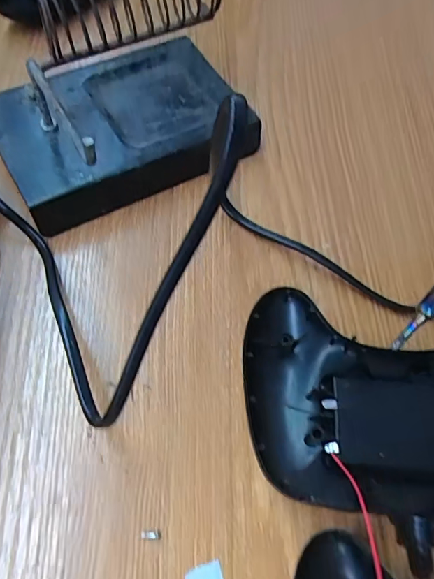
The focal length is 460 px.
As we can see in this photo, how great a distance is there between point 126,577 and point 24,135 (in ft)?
0.691

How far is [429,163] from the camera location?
0.274 m

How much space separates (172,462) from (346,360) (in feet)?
0.274

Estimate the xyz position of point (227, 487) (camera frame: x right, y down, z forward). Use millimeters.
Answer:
(4, 78, 169)

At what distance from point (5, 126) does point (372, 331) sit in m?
0.207

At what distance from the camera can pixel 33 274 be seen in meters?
0.220

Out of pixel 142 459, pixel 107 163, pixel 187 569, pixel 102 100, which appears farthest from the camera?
pixel 102 100

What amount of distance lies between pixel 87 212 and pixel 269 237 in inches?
3.59

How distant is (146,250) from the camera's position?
9.07 inches

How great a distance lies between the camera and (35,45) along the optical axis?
0.312m

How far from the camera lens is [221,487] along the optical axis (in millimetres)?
169

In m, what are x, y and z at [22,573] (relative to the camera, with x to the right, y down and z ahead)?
(-0.070, 0.102, 0.150)

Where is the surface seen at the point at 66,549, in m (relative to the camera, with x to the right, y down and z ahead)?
(-0.056, 0.096, 0.155)

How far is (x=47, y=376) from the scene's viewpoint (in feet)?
0.631

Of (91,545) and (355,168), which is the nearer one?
(91,545)

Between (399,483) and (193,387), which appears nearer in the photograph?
(399,483)

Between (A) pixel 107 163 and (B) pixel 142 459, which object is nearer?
(B) pixel 142 459

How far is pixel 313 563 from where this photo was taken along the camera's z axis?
14.4 centimetres

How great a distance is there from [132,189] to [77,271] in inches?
2.02

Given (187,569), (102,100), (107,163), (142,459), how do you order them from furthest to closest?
(102,100) → (107,163) → (142,459) → (187,569)

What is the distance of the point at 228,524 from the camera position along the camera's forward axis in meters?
0.162

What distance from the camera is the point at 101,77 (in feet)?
0.890

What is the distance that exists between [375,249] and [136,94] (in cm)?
15.4
